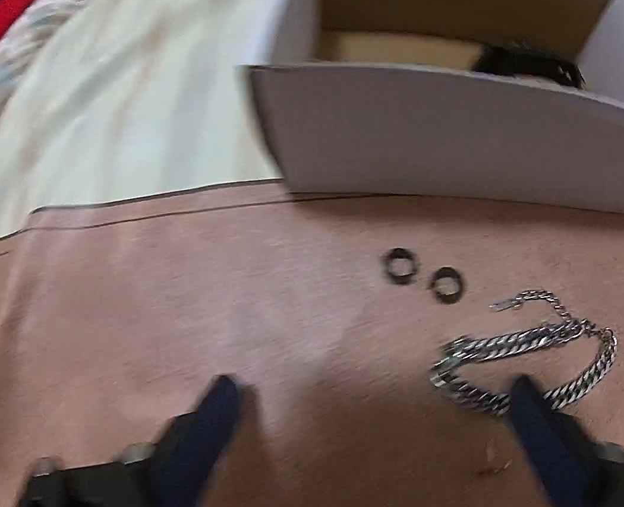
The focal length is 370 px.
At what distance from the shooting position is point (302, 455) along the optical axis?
0.377 ft

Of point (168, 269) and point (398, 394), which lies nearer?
point (398, 394)

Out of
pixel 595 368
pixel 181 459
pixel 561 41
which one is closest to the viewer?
pixel 181 459

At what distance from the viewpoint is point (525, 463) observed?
0.103m

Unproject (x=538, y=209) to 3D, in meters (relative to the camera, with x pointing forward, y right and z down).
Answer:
(0.138, 0.099, -0.021)

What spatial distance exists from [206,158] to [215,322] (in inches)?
2.98

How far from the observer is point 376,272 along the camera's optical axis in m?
0.136

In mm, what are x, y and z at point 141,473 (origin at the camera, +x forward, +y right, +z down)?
(65, -41, 48)

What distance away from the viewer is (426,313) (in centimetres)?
12.8

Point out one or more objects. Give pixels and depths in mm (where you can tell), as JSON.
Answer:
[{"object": "pink cloth", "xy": [191, 324], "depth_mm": 135}, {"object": "chunky silver chain", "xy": [529, 348]}, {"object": "open white cardboard box", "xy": [476, 152], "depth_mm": 111}]

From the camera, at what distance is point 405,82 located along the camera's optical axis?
86mm

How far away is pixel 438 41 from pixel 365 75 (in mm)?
135

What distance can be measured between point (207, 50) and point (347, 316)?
17.6cm

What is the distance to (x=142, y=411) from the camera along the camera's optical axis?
12.5cm

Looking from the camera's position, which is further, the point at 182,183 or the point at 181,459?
the point at 182,183

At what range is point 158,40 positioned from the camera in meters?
0.198

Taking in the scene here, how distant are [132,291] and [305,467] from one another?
0.326 ft

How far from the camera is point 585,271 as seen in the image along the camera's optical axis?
0.414 feet
